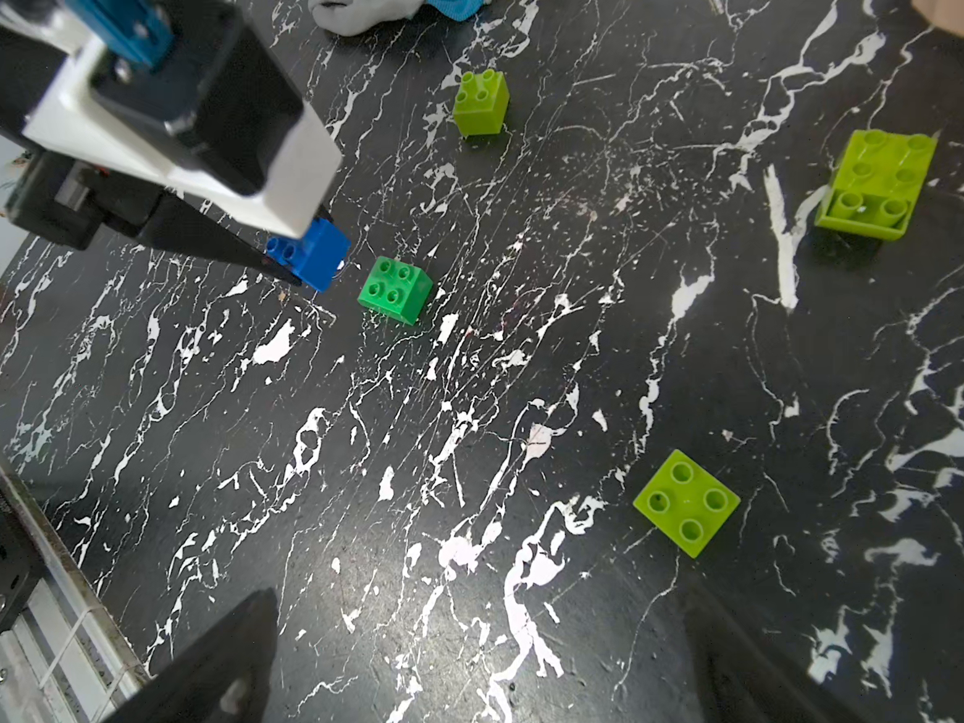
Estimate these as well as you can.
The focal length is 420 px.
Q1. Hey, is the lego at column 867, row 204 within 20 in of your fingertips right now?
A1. yes

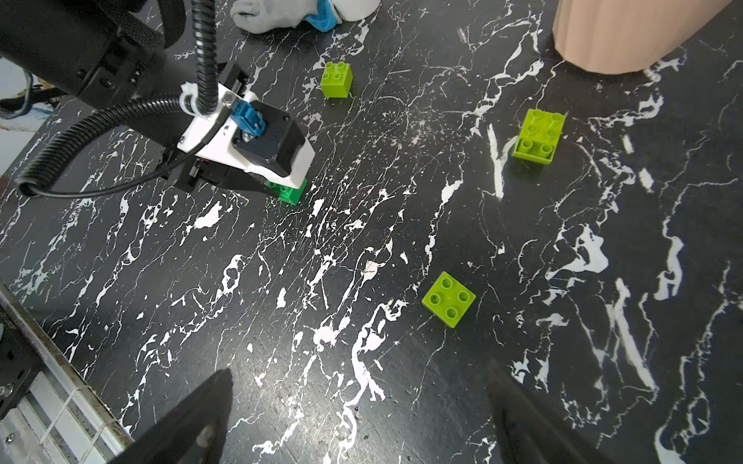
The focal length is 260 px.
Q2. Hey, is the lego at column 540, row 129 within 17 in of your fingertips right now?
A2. yes

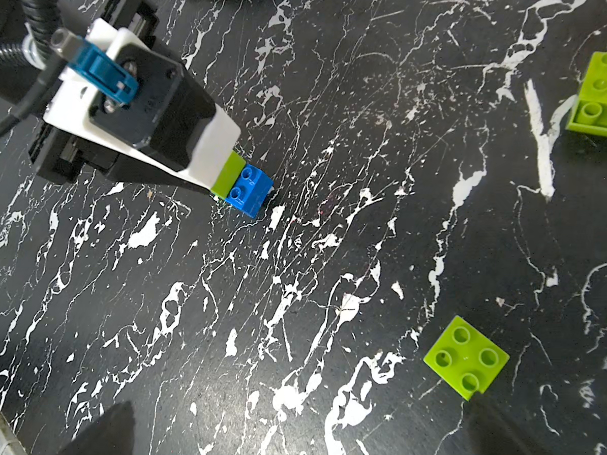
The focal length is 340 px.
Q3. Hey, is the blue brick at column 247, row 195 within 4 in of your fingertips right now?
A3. no

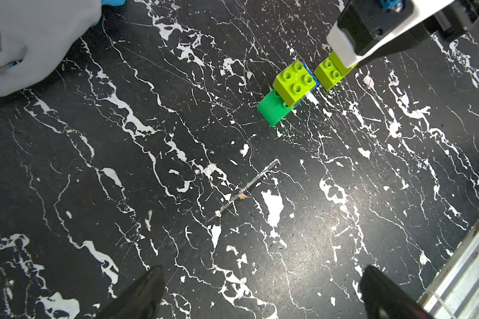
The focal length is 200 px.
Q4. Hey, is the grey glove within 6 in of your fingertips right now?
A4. no

